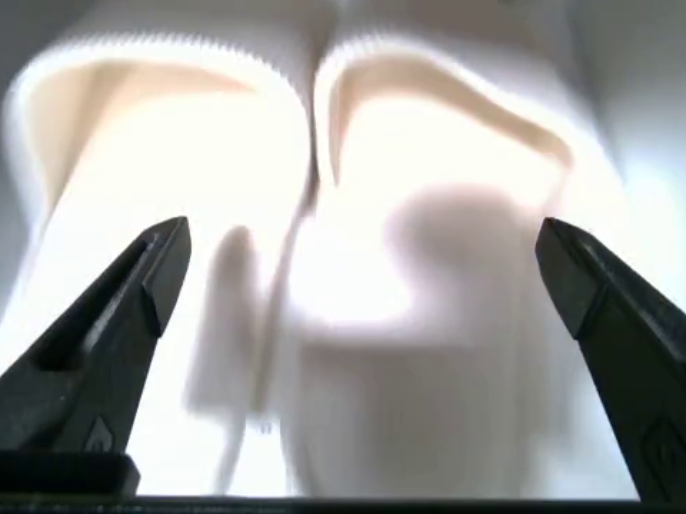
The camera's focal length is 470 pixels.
the spot at 150,303 depth from viewpoint (millimetres): 103
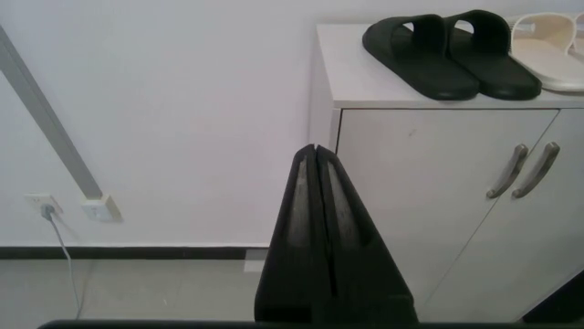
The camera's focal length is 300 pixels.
the spot at 432,70 depth from viewpoint (millimetres): 368
